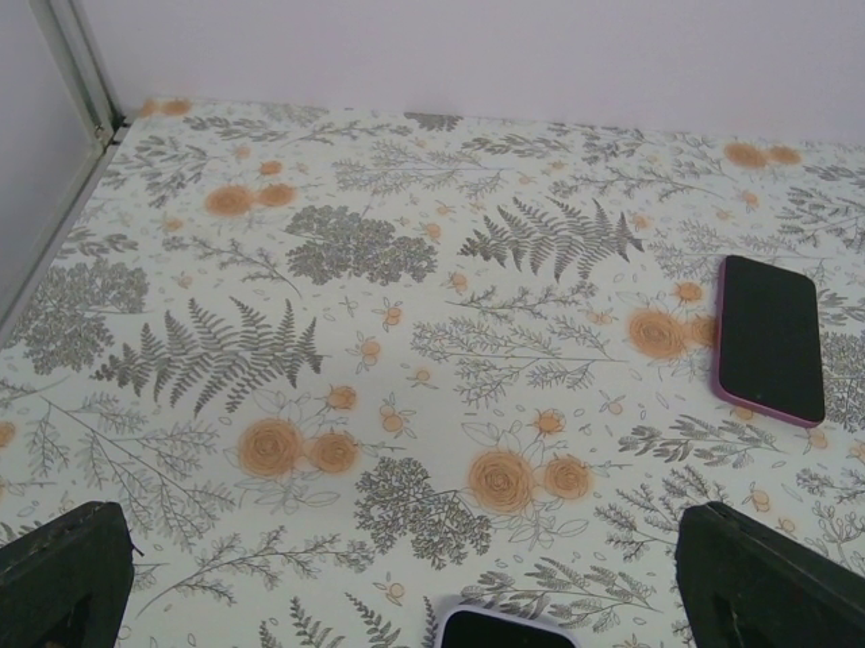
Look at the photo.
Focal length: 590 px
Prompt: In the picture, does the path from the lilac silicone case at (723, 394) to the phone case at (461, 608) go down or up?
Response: down

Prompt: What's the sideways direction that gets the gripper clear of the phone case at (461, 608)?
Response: left

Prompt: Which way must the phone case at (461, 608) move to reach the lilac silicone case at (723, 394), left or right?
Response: right

